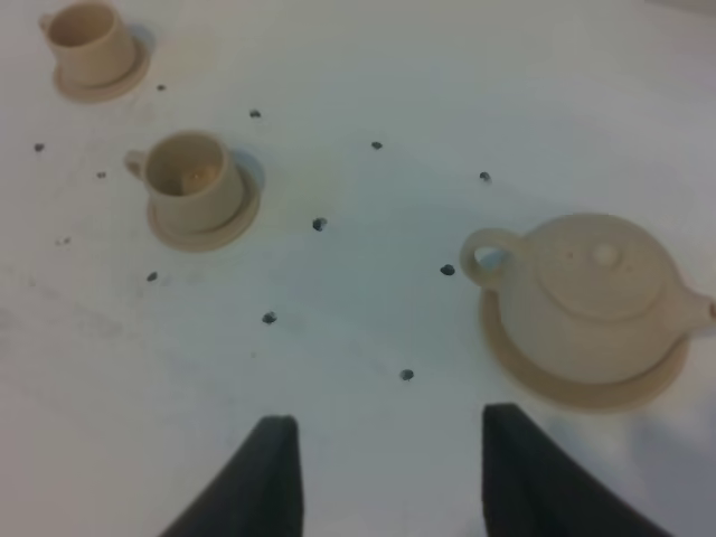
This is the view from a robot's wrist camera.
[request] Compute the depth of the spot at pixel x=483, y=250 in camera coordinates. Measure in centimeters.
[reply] Roughly 41.2 cm from the viewpoint.
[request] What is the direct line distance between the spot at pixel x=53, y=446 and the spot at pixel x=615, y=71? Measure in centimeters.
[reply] approx 42.8 cm
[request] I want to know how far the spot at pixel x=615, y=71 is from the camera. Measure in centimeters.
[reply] Around 47.5 cm.
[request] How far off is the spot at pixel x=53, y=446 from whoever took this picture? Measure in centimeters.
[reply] It's 37.9 cm away.
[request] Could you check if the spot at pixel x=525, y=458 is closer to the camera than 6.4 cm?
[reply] No.
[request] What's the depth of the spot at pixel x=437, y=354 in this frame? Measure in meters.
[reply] Close to 0.382 m.
